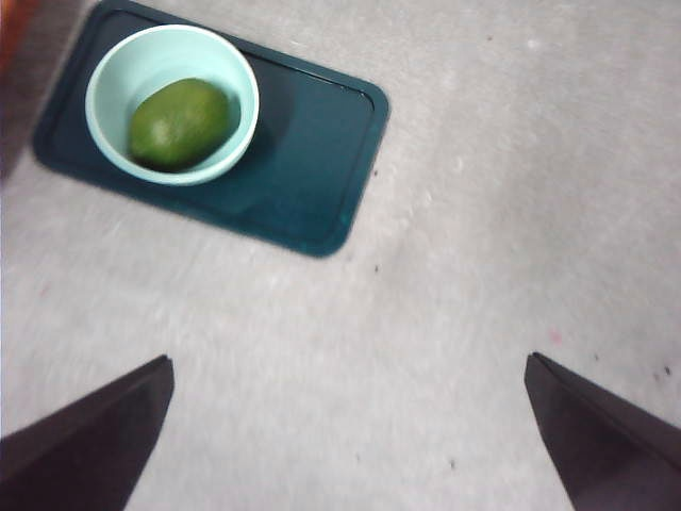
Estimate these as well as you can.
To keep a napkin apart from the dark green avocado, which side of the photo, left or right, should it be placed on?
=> right
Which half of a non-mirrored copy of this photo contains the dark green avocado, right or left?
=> left
